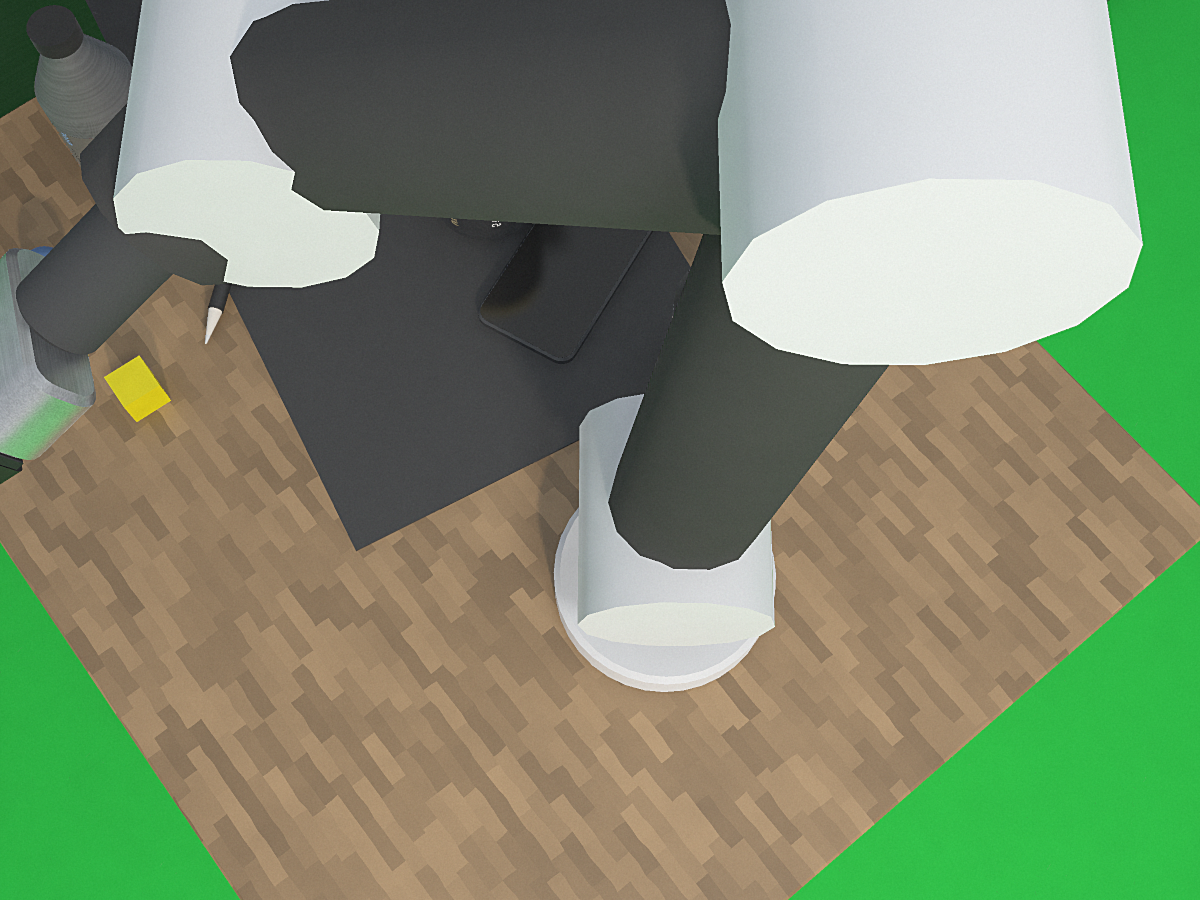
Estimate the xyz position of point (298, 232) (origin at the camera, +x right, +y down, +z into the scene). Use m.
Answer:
(-0.128, -0.092, 0.577)

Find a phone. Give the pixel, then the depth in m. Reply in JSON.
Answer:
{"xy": [559, 286], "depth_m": 0.972}

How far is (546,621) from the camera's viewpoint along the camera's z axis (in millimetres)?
899

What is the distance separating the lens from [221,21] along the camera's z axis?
547 mm

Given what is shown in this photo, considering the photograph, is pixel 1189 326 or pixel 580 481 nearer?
pixel 580 481

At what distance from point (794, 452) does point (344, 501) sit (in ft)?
1.498

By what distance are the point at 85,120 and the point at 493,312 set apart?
0.963 feet

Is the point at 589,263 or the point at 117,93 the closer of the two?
the point at 117,93

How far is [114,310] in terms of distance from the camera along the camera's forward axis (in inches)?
24.49

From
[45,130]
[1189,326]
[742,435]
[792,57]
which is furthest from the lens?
[1189,326]

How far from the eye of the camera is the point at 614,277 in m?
0.975

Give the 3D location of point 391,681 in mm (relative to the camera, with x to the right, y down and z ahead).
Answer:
(-135, 150, 884)

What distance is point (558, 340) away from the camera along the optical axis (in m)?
0.957

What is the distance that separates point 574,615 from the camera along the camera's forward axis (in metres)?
0.865

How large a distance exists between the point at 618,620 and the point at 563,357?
264mm

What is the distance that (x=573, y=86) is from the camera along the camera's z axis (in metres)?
0.416

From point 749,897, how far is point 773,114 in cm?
61.3

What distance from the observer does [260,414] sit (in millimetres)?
948
